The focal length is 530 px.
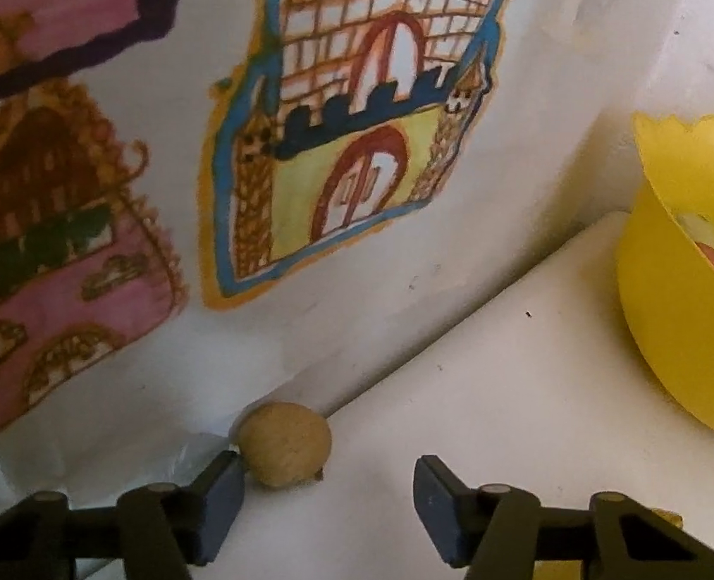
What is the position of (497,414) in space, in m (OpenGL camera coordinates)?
(0.059, -0.051, -0.209)

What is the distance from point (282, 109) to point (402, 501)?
138 millimetres

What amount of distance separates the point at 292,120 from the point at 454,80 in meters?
0.05

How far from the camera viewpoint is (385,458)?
0.18m

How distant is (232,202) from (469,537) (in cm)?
8.1

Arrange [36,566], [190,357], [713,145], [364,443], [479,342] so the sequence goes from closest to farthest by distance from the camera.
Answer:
[36,566]
[190,357]
[364,443]
[479,342]
[713,145]

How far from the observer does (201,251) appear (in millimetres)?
90

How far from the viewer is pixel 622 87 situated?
0.25 m

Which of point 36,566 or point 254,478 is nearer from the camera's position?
point 36,566

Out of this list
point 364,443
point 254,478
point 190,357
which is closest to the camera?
point 190,357

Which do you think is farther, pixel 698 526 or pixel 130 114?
pixel 698 526

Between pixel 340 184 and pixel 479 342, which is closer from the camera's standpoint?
pixel 340 184

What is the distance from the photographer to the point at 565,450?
204 mm

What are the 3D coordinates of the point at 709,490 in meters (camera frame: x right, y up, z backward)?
(0.182, -0.097, -0.208)

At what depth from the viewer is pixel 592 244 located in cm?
32.7

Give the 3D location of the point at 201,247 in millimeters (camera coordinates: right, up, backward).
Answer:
(-27, 8, -89)

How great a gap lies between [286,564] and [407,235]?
4.22 inches

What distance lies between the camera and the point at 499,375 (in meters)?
0.22

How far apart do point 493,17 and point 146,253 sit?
0.322 ft

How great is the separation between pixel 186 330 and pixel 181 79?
0.05 meters

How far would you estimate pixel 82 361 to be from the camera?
0.260 feet

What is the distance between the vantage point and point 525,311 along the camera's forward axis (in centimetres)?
26.0

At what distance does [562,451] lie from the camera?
204mm
